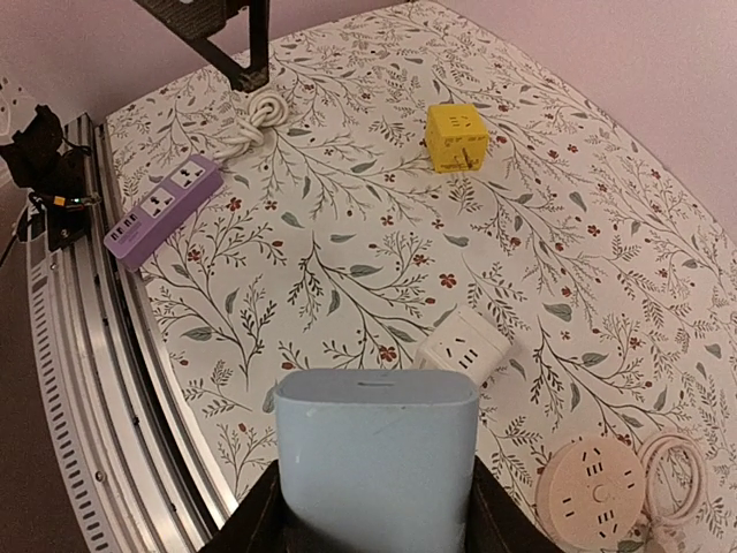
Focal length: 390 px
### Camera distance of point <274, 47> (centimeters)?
61 cm

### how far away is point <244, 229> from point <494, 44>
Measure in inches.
22 in

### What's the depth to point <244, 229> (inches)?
16 in

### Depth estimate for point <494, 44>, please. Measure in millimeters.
620 mm

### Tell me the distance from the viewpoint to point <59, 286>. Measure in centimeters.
38 cm

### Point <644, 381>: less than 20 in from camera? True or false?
True

